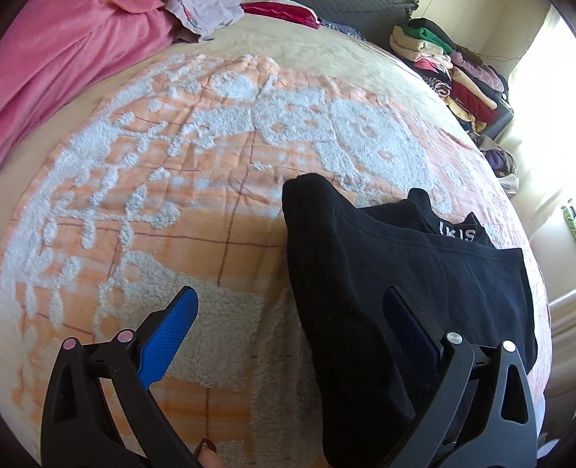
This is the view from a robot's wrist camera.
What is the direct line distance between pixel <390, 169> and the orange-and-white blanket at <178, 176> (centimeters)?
About 24 centimeters apart.

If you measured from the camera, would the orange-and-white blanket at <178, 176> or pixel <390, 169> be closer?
The orange-and-white blanket at <178, 176>, I think.

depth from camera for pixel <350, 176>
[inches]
The camera is 9 inches from pixel <350, 176>.

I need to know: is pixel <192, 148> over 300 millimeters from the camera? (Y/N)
N.

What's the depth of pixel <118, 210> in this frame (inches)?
It's roughly 5 inches from the lens.

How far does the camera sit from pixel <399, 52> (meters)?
Its depth is about 1.11 meters.

